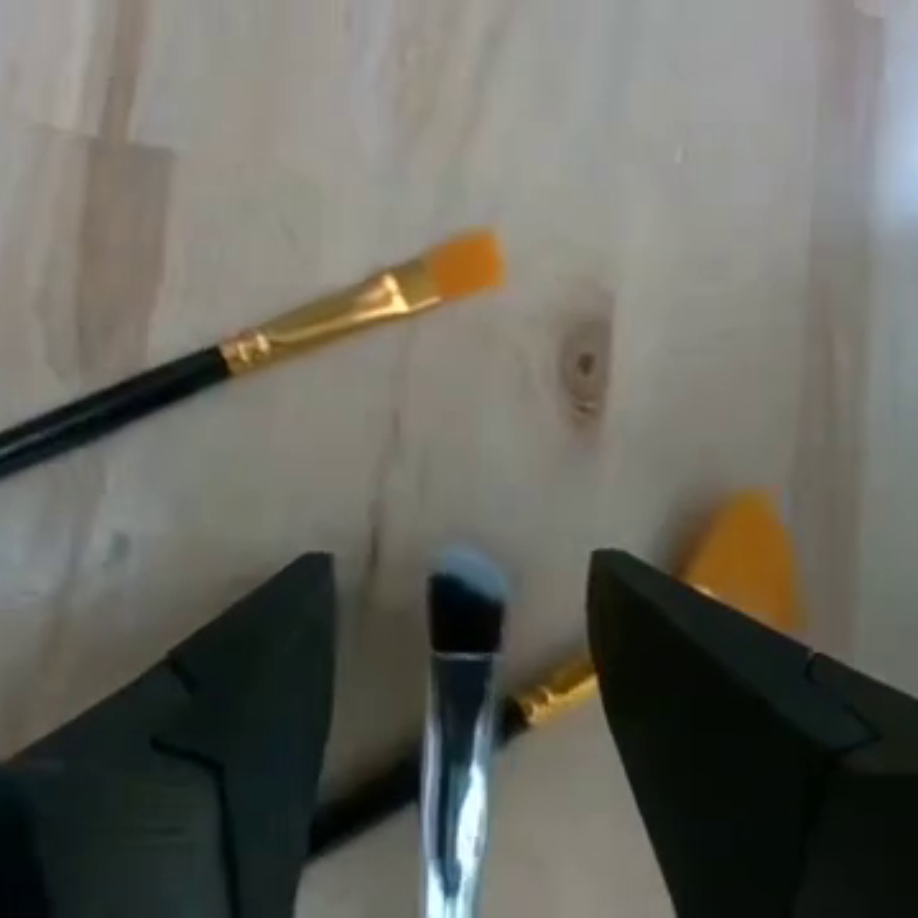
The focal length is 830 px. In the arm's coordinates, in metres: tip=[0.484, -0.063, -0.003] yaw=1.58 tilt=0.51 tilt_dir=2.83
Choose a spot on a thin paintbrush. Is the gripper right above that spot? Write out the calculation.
Thin paintbrush: at (452, 271)
Where the gripper would land: (473, 591)
Error right in the picture: about -0.003 m
Error up in the picture: about 0.045 m
Picture right, in the arm's axes = (cos(yaw), sin(yaw)) = (cos(1.58), sin(1.58)) = (-0.009, 1.000)
Picture up, in the arm's axes = (-sin(yaw), cos(yaw)) = (-1.000, -0.009)
Move = error right * picture right + error up * picture up = -0.003 * (-0.009, 1.000) + 0.045 * (-1.000, -0.009) = (-0.045, -0.003) m
New position = tip + move = (0.484, -0.063) + (-0.045, -0.003) = (0.439, -0.066) m
Length of the move = sqrt((-0.045)^2 + (-0.003)^2) = 0.045 m
Lined up (within 0.02 m)? 0.045 >= 0.02, so no
